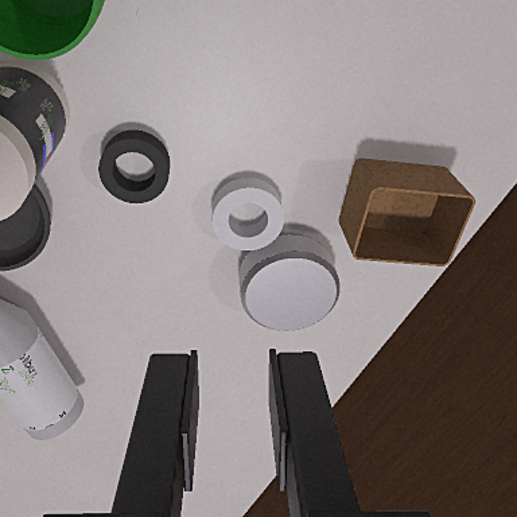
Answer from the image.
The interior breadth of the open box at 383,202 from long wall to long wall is 5.8 cm.
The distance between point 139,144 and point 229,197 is 7.9 cm.
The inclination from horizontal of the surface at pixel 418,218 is 0°.
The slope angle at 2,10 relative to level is 82°.
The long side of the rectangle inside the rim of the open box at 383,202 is 7.5 cm.
